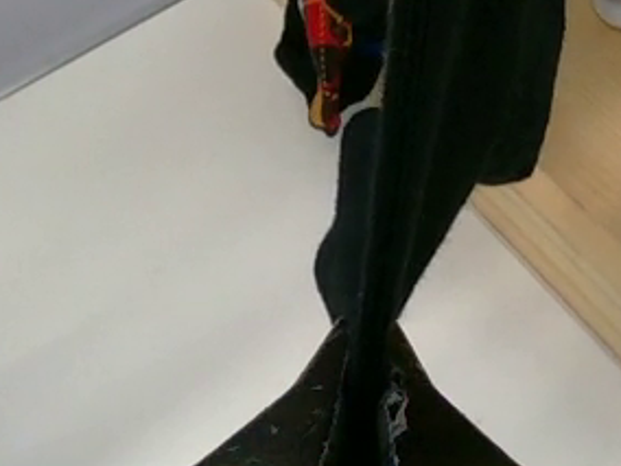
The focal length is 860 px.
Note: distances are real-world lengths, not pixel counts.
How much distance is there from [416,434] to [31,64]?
571 millimetres

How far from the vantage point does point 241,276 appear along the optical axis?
1.407 feet

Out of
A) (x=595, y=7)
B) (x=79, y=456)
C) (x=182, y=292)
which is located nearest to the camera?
(x=79, y=456)

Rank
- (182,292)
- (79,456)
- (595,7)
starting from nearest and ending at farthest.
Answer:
(79,456)
(182,292)
(595,7)

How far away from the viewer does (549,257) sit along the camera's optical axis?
0.368 m

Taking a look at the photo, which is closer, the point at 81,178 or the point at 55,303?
the point at 55,303

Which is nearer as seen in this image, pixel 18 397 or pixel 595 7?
pixel 18 397

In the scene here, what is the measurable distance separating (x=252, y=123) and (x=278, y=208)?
6.7cm

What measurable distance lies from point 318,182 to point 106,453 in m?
0.170

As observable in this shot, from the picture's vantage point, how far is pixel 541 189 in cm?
35.8

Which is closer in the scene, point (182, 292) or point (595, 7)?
point (182, 292)

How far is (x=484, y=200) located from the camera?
1.315 ft

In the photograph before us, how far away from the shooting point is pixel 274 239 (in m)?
0.438

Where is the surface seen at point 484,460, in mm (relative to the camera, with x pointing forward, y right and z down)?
(87, 18, 23)

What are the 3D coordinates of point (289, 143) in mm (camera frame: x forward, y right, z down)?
(475, -11, -50)

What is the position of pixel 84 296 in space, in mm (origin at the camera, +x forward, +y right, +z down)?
(442, -113, 32)

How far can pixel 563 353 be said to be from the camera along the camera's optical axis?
14.48 inches

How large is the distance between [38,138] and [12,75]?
4.44 inches

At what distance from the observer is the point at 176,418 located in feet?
1.277

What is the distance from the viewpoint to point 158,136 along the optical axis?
1.639 ft

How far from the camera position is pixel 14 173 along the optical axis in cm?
50.5

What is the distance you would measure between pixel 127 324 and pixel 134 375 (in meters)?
0.029

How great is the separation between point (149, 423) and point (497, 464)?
0.324 m
